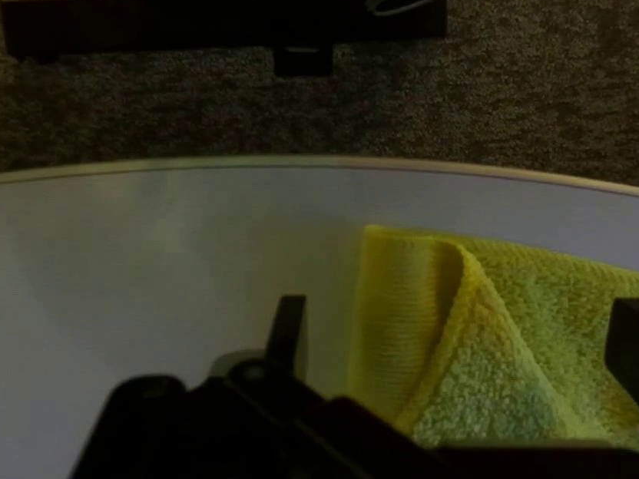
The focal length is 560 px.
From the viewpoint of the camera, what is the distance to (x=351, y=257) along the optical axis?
0.181 metres

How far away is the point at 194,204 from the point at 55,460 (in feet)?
0.327

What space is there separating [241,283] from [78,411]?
69mm

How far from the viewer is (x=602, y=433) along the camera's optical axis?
0.186 m

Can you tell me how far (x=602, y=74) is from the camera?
852mm

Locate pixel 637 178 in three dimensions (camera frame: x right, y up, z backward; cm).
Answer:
(51.3, 9.8, -87.9)

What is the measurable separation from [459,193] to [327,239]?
4.5 cm

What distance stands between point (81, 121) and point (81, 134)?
0.063 ft

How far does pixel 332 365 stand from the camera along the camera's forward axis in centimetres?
18.8

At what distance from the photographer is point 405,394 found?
16.3 centimetres

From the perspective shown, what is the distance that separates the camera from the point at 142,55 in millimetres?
834

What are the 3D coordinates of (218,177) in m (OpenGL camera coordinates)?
(-0.031, 0.019, -0.176)

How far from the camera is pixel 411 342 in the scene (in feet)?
0.535

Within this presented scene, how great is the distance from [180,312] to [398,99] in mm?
723

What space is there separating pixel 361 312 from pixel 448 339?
0.027 metres

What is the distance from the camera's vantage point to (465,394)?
161mm

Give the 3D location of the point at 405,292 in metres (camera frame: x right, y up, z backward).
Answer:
(0.026, -0.016, -0.165)

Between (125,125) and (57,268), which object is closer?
(57,268)

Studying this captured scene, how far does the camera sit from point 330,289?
183 millimetres

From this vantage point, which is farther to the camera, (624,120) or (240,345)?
(624,120)

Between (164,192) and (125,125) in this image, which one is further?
(125,125)
